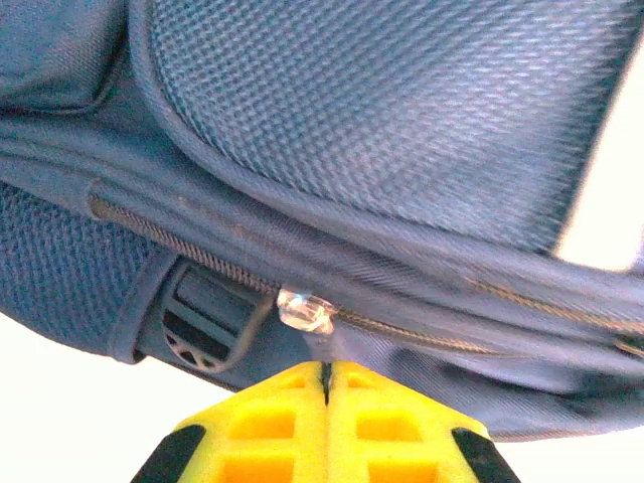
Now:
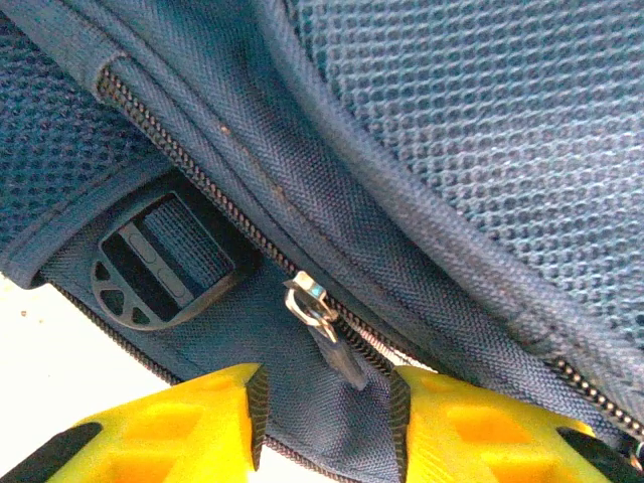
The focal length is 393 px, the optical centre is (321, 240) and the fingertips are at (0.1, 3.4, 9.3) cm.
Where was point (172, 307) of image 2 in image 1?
[225, 349]
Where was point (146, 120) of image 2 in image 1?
[129, 218]
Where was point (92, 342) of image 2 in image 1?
[197, 390]
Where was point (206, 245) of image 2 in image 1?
[226, 295]
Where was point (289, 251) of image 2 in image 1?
[267, 272]
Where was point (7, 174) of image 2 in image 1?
[85, 297]
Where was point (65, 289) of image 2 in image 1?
[160, 357]
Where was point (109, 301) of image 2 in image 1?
[187, 358]
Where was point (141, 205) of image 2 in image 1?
[173, 283]
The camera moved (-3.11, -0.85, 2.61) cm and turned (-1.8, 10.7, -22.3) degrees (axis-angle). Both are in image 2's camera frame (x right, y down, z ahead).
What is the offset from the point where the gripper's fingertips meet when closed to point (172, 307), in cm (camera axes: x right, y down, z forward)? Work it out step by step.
Same point in image 1: (225, 349)
Lens distortion: small
With the camera's turn undone = (225, 349) rotated by (1.8, -10.7, 22.3) degrees = (110, 282)
Parallax in x = 110 - 172 = -62 px
Pixels from centre = 110 - 321 = -211 px
Depth = (focal length * move right - pixels from centre * move ahead) / parallax = (393 * (-3.11) - (-211) * 2.61) / (-62) = (-1222.23 - (-550.71)) / (-62) = -671.52 / (-62) = 10.8 cm
Right of the camera = (x - centre x) * depth / focal length = (172 - 321) * 10.8 / 393 = -4.1 cm
Down from the camera = (y - centre y) * depth / focal length = (307 - 240) * 10.8 / 393 = 1.8 cm
From the fingertips = (right, down, depth) - fingertips = (-4.1, 1.8, 10.8) - (0.1, 3.4, 9.3) = (-4.2, -1.6, 1.5) cm
If I closed now, would that point be between the fingertips? no
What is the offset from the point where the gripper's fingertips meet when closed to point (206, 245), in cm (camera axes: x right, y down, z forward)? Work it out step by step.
Same point in image 1: (226, 295)
Lens distortion: small
With the camera's turn undone = (226, 295) rotated by (1.8, -10.7, 22.3) degrees = (133, 229)
Parallax in x = 133 - 206 = -73 px
Pixels from centre = 133 - 321 = -188 px
Depth = (focal length * move right - pixels from centre * move ahead) / parallax = (393 * (-3.11) - (-188) * 2.61) / (-73) = (-1222.23 - (-490.68)) / (-73) = -731.55 / (-73) = 10.0 cm
Right of the camera = (x - centre x) * depth / focal length = (206 - 321) * 10.0 / 393 = -2.9 cm
Down from the camera = (y - centre y) * depth / focal length = (245 - 240) * 10.0 / 393 = 0.1 cm
From the fingertips = (right, down, depth) - fingertips = (-2.9, 0.1, 10.0) - (0.1, 3.4, 9.3) = (-3.0, -3.3, 0.7) cm
If I closed now, would that point be between the fingertips? no
